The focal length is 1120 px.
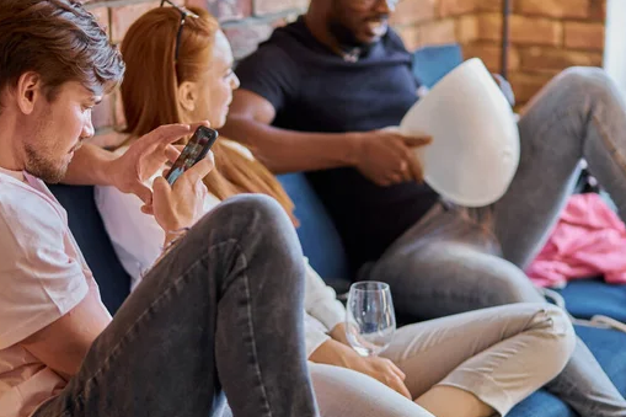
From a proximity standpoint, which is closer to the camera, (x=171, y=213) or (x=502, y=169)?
(x=171, y=213)

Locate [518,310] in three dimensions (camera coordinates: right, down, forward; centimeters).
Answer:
(39, 20, 216)

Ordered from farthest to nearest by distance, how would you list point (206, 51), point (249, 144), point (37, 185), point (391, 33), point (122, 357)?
point (391, 33)
point (249, 144)
point (206, 51)
point (37, 185)
point (122, 357)

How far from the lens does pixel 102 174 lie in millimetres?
1887

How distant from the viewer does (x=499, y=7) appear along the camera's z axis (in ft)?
12.3

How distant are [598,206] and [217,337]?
178cm

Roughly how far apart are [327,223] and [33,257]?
1242mm

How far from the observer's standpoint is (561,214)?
115 inches

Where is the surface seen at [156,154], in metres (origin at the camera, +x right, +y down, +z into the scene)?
(-0.25, -0.09, 1.76)

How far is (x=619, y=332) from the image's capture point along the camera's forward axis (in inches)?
97.2

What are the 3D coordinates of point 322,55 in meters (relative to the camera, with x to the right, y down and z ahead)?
(0.02, -0.37, 2.67)

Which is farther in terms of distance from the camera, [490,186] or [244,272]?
[490,186]

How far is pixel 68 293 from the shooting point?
148cm

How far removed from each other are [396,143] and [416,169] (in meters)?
0.08

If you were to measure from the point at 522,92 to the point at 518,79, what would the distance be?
0.16 ft

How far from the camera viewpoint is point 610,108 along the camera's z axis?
2571mm

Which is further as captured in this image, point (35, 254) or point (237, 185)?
point (237, 185)

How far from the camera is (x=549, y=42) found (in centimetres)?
372

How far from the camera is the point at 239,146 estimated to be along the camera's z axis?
86.1 inches

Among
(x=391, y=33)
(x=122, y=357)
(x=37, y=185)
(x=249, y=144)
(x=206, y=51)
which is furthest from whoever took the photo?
(x=391, y=33)

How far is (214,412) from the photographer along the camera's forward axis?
1.49m

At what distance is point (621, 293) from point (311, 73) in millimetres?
902

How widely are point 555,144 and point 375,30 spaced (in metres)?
0.51
